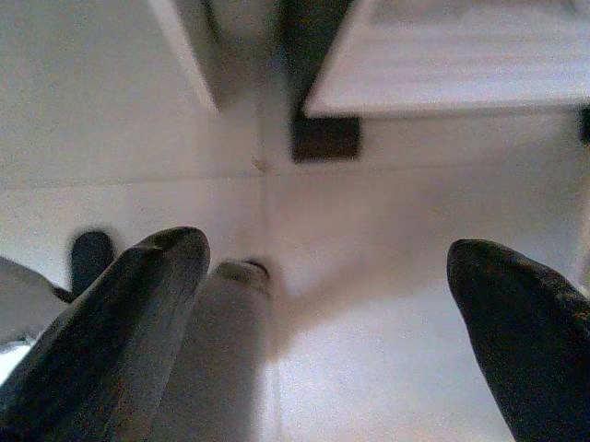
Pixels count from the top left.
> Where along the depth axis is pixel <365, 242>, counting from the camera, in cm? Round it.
61 centimeters
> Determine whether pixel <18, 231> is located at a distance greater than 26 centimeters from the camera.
Yes
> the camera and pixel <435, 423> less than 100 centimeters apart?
Yes
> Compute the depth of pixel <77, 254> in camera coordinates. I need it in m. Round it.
0.58 meters
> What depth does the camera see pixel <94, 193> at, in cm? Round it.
58 centimeters
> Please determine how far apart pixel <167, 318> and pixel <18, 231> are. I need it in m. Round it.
0.63 meters
